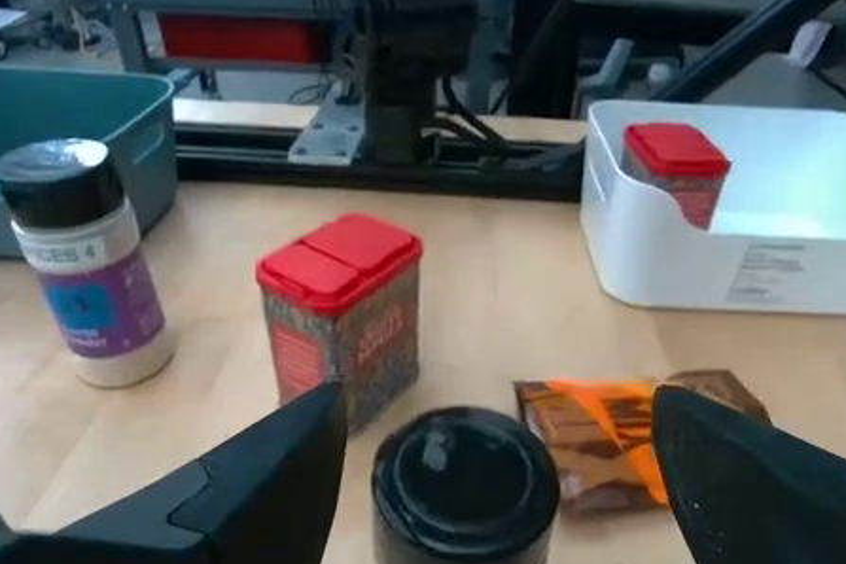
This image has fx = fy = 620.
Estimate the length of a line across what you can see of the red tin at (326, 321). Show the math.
Physical span ≈ 7.0 cm
Edges: (265, 319), (416, 326)
Apparent span = √((416 - 265)² + (326 - 319)²) = 151 px
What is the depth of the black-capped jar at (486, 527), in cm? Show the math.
Physical span ≈ 3.9 cm
Edges: (373, 527), (551, 527)
Apparent span = 551 - 373 = 178 px
Distance from the camera = focal length · physical span / apparent span = 620 · 3.9 / 178 = 13.6 cm
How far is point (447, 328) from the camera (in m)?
0.346
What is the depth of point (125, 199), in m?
0.273
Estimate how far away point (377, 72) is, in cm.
43.5
